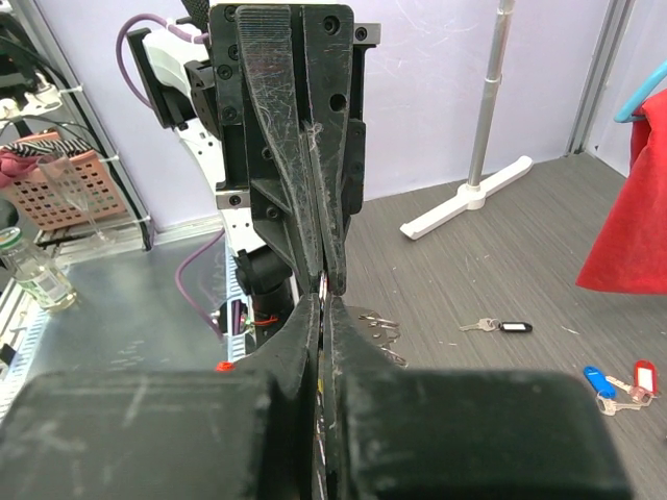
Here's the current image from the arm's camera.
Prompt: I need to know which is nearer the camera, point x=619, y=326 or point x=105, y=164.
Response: Point x=619, y=326

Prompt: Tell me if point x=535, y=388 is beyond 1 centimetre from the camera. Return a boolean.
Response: True

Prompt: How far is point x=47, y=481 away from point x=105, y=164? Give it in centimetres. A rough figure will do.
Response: Roughly 88 centimetres

